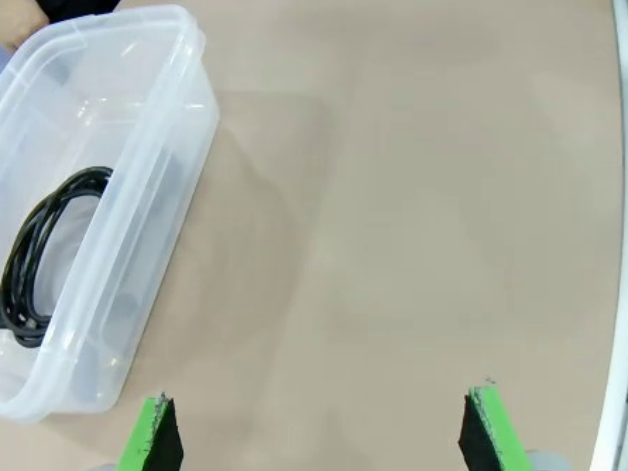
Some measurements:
The spot at pixel 432,27 from the spot at pixel 570,203, distance?
A. 22.2 cm
B. 10.7 cm
A
The spot at pixel 583,285 from the spot at pixel 472,260, distance?
A. 4.8 cm
B. 8.5 cm
B
The spot at pixel 106,405 from the spot at pixel 491,357, distance?
A. 28.3 cm
B. 61.3 cm
A
What distance separates the spot at pixel 472,260 from the camera?
A. 83.8 cm
B. 23.4 cm
C. 35.8 cm
D. 54.8 cm
C
